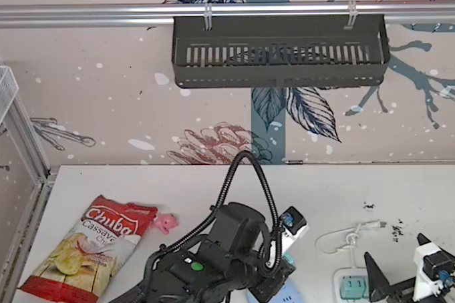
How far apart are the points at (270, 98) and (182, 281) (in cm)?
65.8
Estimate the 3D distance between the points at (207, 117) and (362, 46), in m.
0.401
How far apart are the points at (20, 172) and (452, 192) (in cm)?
106.5
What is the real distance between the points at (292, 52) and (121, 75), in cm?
38.3
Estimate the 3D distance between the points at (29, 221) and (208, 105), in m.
0.525
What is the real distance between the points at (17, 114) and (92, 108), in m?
0.184
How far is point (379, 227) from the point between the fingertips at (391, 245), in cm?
29.1
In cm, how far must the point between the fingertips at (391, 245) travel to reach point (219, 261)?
32.3
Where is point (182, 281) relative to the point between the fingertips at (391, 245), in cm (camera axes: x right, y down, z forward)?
-31.9, 2.7, -21.8
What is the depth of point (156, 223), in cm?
109.7
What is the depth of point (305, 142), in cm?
123.0
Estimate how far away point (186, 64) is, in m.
0.946
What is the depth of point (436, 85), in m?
1.109
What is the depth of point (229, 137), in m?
1.222
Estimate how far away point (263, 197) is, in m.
0.713
